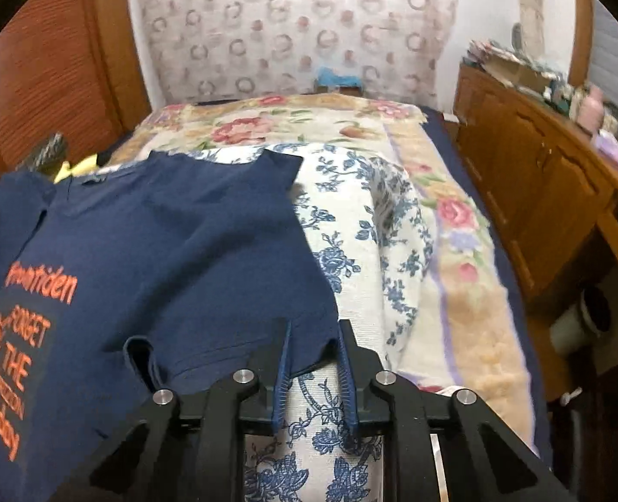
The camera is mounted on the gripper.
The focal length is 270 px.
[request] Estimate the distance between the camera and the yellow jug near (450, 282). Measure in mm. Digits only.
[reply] not in this picture
[request] Where in the image do you see the shirt, and how far from the camera (in mm)?
[reply] (181, 252), 148 mm
[request] Need the closer of point (495, 395) and point (334, 89) to the camera.
[reply] point (495, 395)
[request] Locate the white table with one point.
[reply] no white table visible
